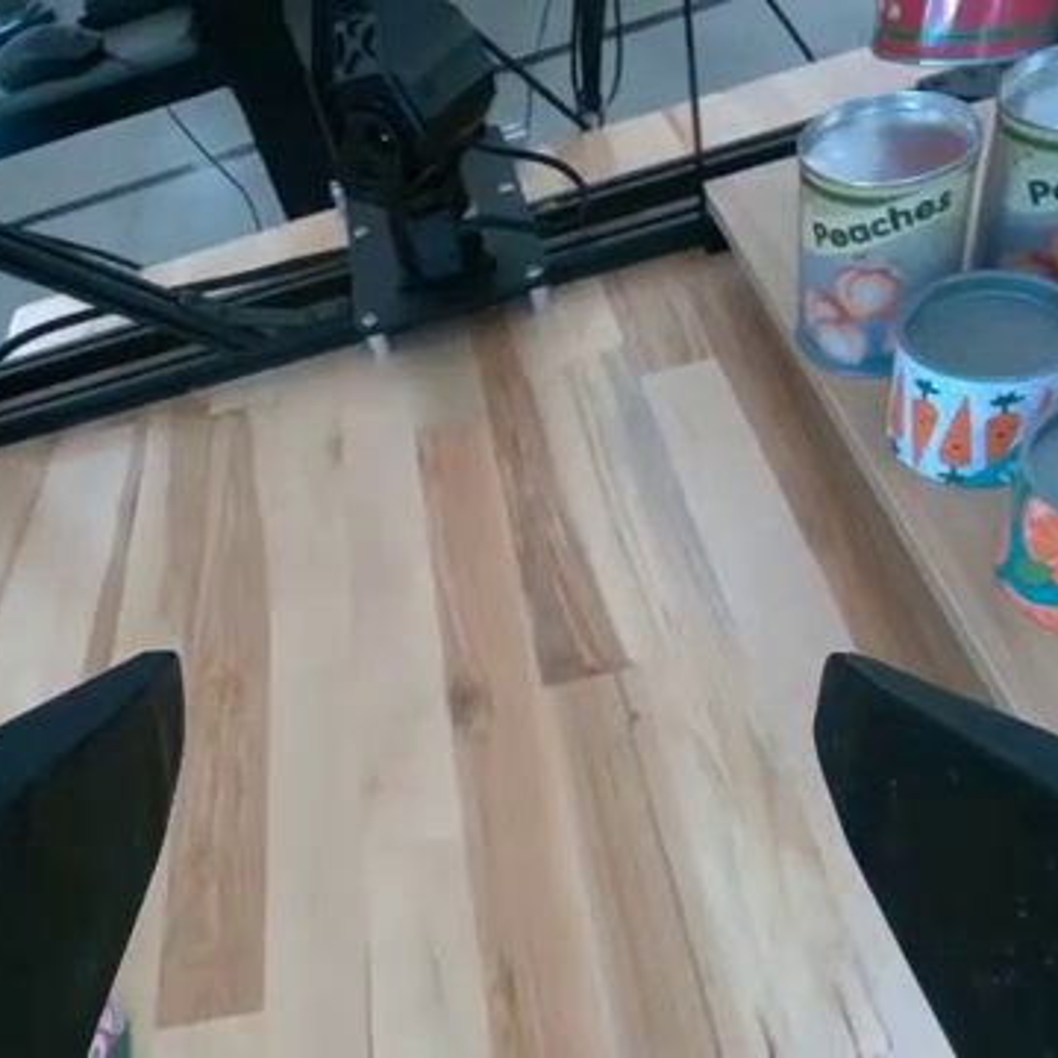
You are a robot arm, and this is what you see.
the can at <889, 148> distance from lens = 38 centimetres
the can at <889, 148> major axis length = 11 centimetres
